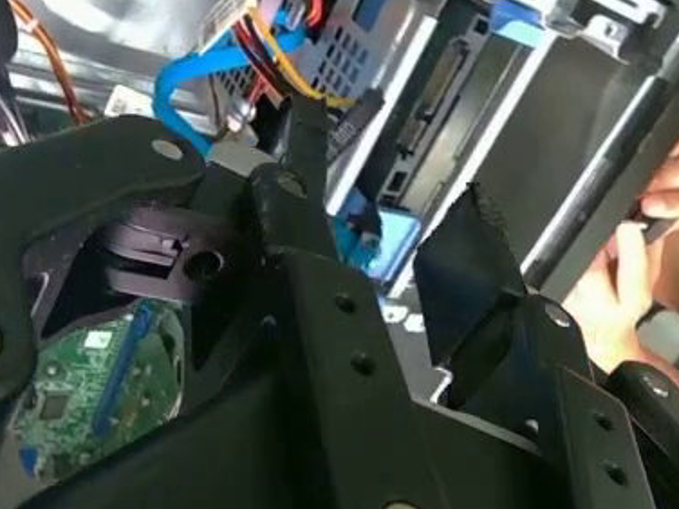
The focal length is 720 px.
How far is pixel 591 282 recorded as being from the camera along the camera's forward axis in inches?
20.54

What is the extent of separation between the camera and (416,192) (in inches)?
9.37

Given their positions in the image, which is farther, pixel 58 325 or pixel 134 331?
pixel 134 331

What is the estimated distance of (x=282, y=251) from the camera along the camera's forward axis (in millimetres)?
103

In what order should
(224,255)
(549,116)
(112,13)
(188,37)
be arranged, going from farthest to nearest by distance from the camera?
(188,37) > (112,13) > (549,116) > (224,255)

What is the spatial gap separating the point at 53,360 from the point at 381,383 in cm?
36.1

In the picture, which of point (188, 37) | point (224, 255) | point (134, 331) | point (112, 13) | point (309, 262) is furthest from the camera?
point (134, 331)

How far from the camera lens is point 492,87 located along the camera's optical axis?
224 millimetres

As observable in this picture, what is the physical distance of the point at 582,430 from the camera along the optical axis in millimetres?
89

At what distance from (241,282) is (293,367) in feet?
0.113

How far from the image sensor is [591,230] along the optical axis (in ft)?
0.844

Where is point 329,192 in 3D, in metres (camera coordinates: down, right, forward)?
(-0.021, -0.003, 0.236)

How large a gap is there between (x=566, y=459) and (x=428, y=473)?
0.022m

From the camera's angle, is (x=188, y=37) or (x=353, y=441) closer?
(x=353, y=441)

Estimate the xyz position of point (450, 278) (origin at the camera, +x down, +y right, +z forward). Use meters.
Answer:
(0.005, 0.021, 0.139)

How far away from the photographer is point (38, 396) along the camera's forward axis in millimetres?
411

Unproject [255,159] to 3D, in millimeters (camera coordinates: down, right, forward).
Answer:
(-17, -15, 128)

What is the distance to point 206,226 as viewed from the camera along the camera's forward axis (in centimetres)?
11.2

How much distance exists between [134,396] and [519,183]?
24.1cm

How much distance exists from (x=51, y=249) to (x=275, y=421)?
0.033 meters

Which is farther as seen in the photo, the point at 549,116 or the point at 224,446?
the point at 549,116

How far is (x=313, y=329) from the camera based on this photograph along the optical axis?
8.2 cm

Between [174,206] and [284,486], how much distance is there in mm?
51
